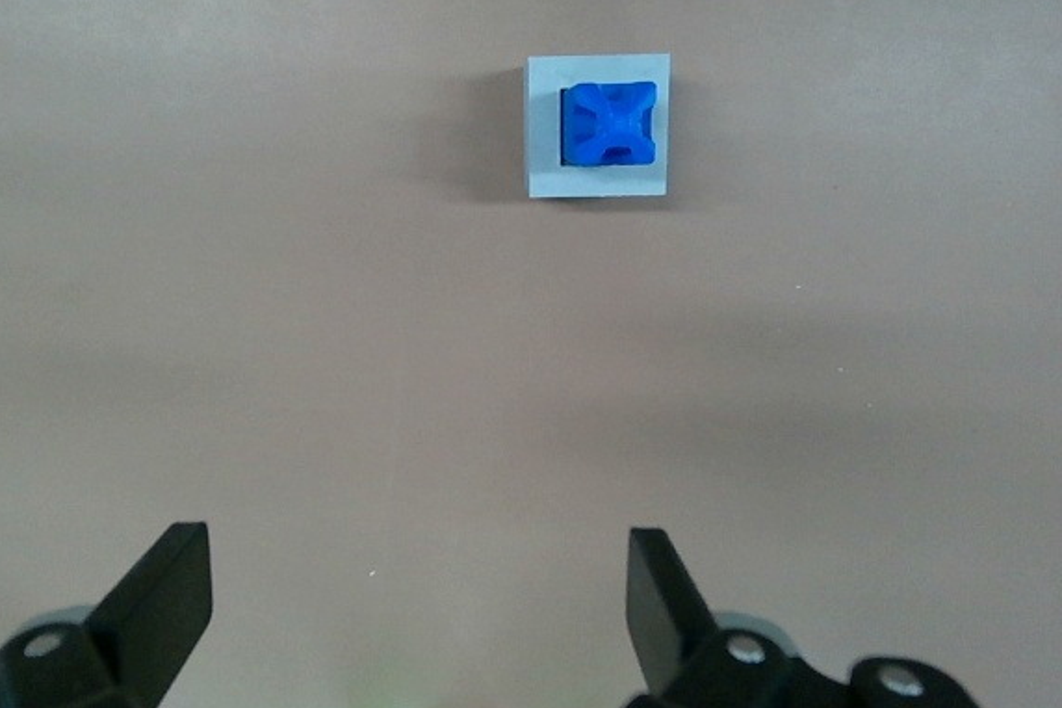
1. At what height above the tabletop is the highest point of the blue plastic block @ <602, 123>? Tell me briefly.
Its top is 15.2 cm up.
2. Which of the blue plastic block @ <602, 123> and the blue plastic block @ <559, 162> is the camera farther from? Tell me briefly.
The more distant is the blue plastic block @ <559, 162>.
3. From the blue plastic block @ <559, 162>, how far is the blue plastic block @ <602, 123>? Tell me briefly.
That's roughly 7.8 cm.
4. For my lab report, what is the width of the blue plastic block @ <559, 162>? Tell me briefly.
Something like 9.1 cm.
